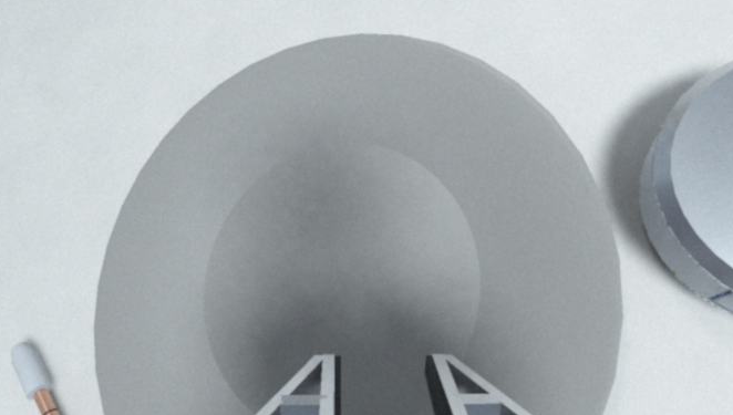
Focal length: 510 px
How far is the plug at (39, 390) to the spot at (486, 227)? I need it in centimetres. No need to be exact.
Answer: Somewhere around 22 cm.
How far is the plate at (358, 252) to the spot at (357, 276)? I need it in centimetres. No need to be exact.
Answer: Somewhere around 1 cm.
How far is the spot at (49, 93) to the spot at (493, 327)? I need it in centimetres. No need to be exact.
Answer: Somewhere around 29 cm.
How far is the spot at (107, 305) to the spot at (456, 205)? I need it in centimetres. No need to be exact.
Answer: Somewhere around 16 cm.
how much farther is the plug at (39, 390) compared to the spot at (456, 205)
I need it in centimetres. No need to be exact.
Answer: 4 cm behind.
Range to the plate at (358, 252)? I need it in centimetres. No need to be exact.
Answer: It's 21 cm away.
